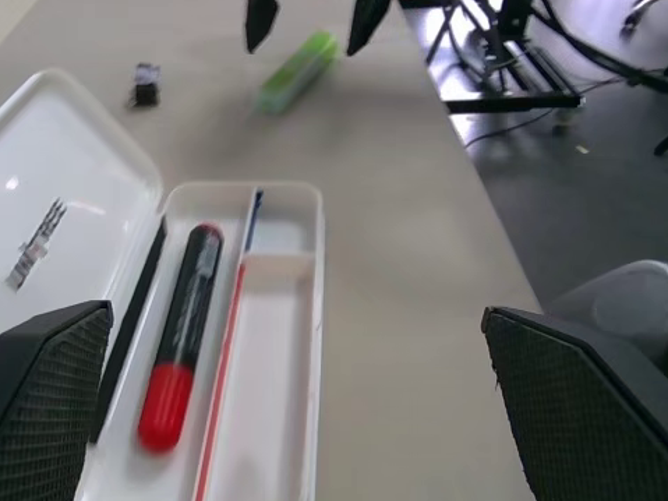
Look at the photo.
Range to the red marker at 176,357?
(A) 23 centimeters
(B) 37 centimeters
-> A
